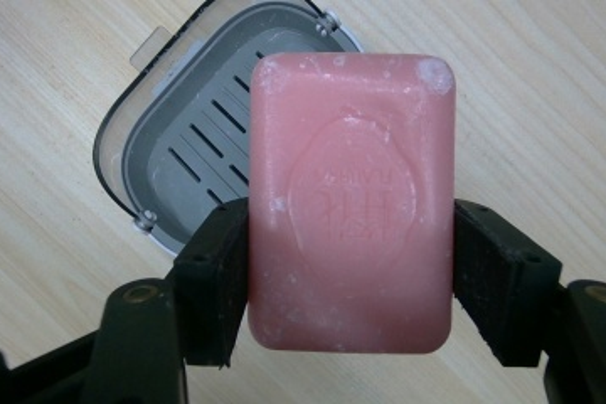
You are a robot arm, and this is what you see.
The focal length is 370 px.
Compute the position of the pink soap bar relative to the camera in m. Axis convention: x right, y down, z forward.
[0.008, -0.003, 0.086]
